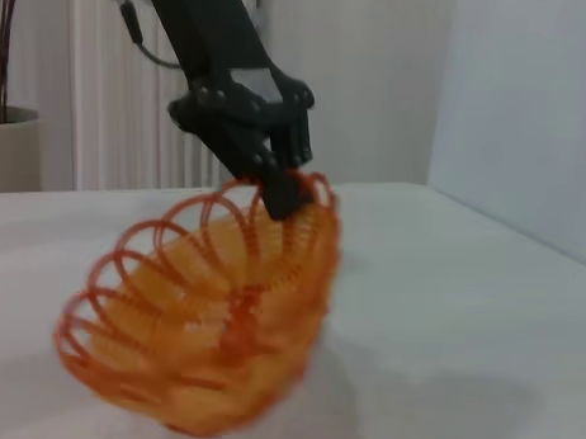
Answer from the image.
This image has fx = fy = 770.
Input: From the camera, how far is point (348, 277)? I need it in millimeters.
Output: 642 mm.
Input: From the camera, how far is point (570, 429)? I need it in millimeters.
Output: 442 mm.
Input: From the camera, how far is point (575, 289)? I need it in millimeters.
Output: 655 mm.
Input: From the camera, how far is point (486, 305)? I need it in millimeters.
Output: 608 mm.
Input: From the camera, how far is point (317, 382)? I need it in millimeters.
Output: 473 mm.
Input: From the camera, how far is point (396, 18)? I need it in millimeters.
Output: 1350 mm.
